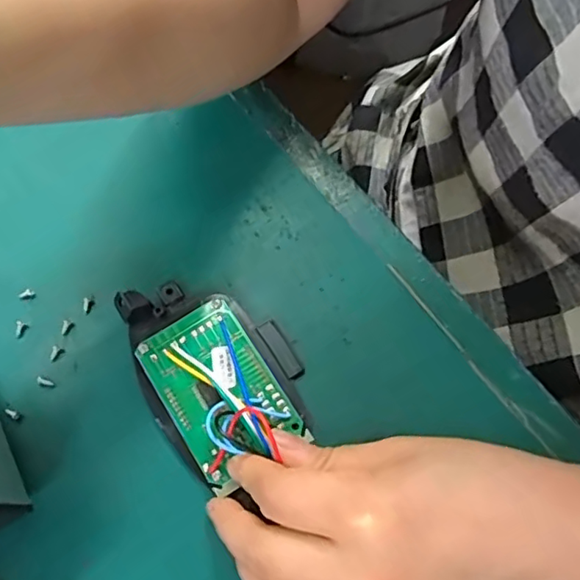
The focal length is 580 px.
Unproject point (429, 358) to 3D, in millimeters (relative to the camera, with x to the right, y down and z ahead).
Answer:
(66, 33, 276)

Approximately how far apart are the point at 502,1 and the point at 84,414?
0.886 ft

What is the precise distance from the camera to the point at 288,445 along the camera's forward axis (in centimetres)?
23.9

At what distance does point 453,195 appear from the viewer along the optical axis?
41.5 centimetres

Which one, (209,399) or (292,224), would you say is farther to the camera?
(292,224)

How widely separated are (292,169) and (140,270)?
0.096 meters

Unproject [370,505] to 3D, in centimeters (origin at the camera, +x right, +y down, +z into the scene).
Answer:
(2.6, 7.0, 18.4)

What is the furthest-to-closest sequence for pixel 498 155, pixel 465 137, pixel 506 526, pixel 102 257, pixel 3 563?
pixel 465 137 → pixel 498 155 → pixel 102 257 → pixel 3 563 → pixel 506 526

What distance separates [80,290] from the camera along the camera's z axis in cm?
28.4

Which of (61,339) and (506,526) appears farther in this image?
(61,339)

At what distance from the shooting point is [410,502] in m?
0.185

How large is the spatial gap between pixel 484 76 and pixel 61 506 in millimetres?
304

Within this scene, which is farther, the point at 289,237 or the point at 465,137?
the point at 465,137

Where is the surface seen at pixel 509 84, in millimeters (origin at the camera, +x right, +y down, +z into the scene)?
(104, -98, 291)

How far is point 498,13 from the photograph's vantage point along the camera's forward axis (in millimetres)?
283

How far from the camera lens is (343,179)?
0.308m

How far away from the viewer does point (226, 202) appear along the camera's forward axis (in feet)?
0.989

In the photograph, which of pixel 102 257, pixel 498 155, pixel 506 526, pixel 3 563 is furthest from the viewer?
pixel 498 155

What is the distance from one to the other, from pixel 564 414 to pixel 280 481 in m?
0.143

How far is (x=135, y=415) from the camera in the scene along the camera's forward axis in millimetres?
264

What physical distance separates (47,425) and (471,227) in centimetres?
29.7

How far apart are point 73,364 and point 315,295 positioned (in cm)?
12.3

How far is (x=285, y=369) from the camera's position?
271 millimetres
